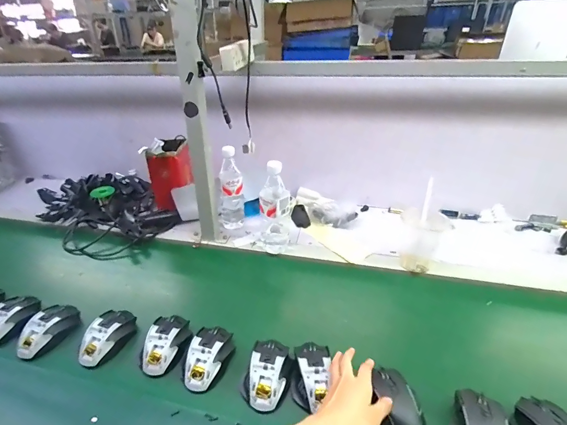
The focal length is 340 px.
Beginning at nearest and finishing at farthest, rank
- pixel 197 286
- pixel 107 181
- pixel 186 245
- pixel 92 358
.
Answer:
pixel 92 358
pixel 197 286
pixel 186 245
pixel 107 181

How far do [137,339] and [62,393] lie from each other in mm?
137

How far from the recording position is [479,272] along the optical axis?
78.2cm

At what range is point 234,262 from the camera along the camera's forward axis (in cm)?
80.9

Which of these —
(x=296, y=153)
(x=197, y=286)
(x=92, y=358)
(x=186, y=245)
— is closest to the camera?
(x=92, y=358)

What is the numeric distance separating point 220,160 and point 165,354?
1.527 ft

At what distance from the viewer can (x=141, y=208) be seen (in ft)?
3.264

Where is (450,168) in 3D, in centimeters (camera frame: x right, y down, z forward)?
(43.6, -11.7, 93.8)

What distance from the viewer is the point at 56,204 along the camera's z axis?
1032mm

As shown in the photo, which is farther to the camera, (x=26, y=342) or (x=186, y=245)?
(x=186, y=245)

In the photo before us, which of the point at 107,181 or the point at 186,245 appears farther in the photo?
the point at 107,181

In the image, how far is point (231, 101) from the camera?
2.597 ft

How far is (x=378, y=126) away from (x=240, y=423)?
76.8 centimetres

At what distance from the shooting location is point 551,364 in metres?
0.799

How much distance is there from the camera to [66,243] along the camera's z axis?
85.9 cm

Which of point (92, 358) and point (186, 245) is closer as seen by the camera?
point (92, 358)

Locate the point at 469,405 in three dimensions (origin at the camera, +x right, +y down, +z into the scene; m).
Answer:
(0.253, 0.266, 0.494)

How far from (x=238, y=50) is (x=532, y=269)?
2.718 ft

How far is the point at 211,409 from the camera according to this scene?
49.8cm

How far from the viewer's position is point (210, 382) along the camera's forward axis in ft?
1.741

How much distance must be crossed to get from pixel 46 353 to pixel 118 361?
0.139 metres

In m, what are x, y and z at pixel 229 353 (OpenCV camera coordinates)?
(-0.093, 0.240, 0.569)

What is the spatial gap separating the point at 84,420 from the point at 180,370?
150mm
